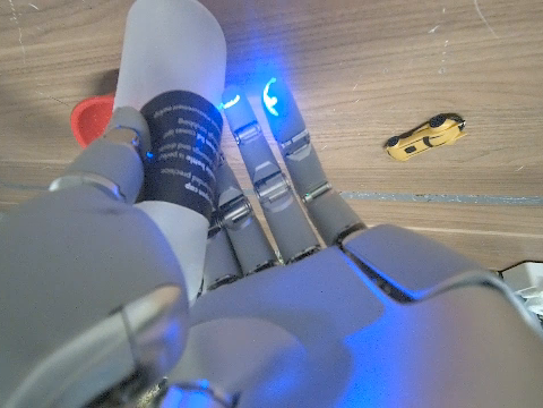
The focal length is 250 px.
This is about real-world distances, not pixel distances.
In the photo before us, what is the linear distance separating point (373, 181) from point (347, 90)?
15.0 cm

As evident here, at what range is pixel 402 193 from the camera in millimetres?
376

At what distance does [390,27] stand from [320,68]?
58 mm

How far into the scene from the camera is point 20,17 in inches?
8.83

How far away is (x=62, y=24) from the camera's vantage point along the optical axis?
0.226 metres

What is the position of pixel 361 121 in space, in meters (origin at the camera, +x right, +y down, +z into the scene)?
(0.096, -0.081, 0.281)

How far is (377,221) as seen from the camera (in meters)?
0.454

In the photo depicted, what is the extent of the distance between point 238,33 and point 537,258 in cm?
62.8

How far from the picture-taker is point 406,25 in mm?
203

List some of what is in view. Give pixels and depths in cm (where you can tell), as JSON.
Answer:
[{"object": "labelled cruet", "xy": [177, 125]}, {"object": "small yellow toy car", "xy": [424, 134], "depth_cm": 27.0}]

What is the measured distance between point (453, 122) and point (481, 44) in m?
0.065

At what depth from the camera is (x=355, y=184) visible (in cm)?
37.3

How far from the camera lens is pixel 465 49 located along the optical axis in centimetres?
21.3

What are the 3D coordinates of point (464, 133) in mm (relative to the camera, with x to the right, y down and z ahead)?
(190, -64, 263)

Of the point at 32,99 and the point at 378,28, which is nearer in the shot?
the point at 378,28

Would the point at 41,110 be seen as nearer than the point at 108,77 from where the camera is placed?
No

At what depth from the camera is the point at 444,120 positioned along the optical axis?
25.8 centimetres

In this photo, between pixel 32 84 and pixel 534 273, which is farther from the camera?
pixel 534 273
